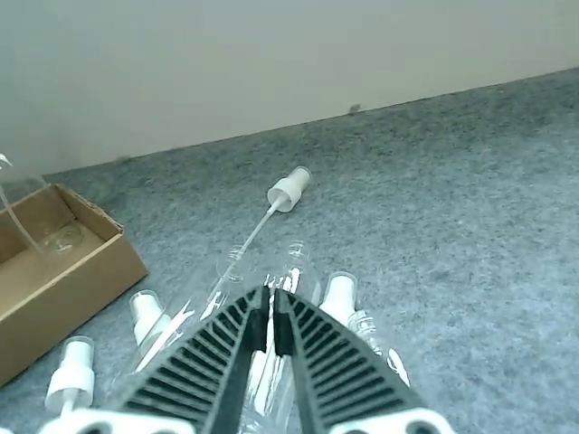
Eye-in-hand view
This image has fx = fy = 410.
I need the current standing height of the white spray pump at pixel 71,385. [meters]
Approximately 0.018 m.

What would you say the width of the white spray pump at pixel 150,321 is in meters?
Approximately 0.020 m.

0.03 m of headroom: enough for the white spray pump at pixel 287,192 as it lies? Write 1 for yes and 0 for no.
1

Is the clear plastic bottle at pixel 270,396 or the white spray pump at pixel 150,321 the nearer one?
The clear plastic bottle.

